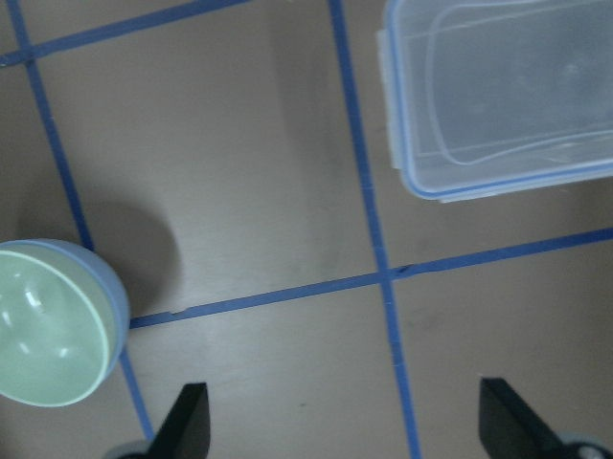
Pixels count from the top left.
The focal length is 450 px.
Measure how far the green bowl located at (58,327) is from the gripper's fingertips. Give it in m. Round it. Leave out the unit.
0.33
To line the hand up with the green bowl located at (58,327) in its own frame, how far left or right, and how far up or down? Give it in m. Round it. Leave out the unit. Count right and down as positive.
(-0.23, 0.05)
